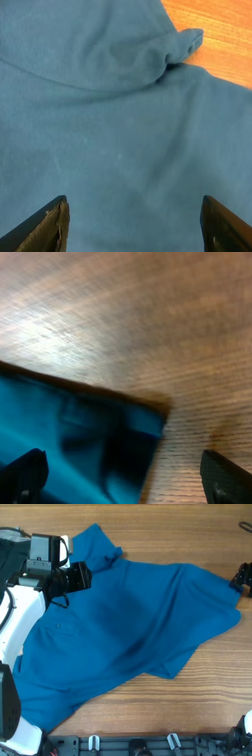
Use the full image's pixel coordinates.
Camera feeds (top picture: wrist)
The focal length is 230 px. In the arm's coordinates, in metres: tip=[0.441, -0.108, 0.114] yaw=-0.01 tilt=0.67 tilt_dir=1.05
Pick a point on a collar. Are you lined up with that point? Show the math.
Collar: pixel (182, 43)
Going straight down, the gripper lands at: (87, 177)
Error right in the picture: about 0.102 m
Error up in the picture: about 0.148 m
Picture right, in the arm's axes = (cos(yaw), sin(yaw)) = (cos(-0.01), sin(-0.01)) = (1.000, -0.010)
Picture up, in the arm's axes = (-sin(yaw), cos(yaw)) = (0.010, 1.000)
Move = error right * picture right + error up * picture up = 0.102 * (1.000, -0.010) + 0.148 * (0.010, 1.000) = (0.103, 0.147) m
New position = tip + move = (0.441, -0.108) + (0.103, 0.147) = (0.544, 0.039) m
Distance to move = sqrt(0.103^2 + 0.147^2) = 0.179 m
Lined up (within 0.02 m)? 0.179 >= 0.02, so no
